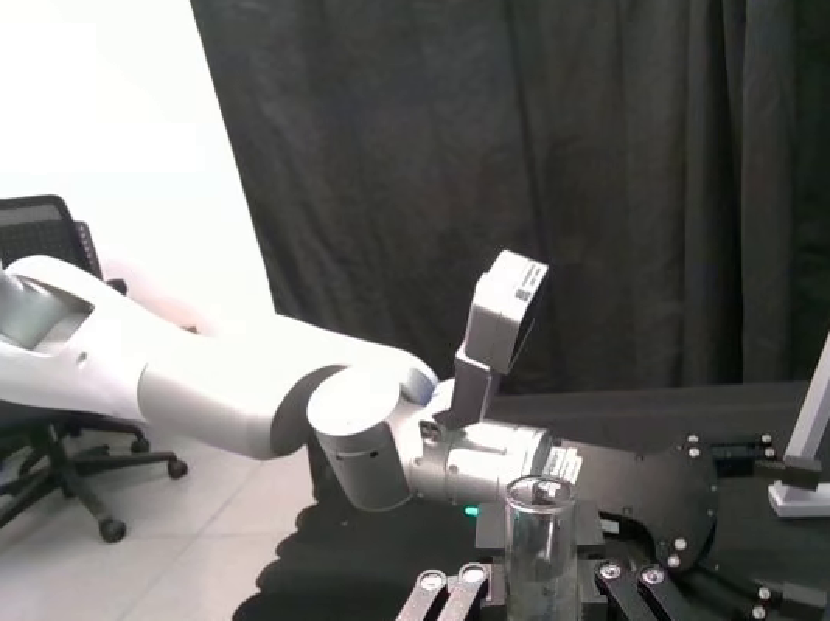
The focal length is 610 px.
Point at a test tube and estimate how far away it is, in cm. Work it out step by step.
Location: (541, 556)
Edges: (505, 561), (575, 559)
Size in pixels = √((575 − 505)² + (561 − 559)²) = 70 px
Physical size ≈ 1.7 cm
Distance = focal length × physical size ÷ size in pixels = 610 × 1.7 ÷ 70 = 14.8 cm
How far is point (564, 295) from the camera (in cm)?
121.2
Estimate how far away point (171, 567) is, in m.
1.577
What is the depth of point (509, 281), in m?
0.270
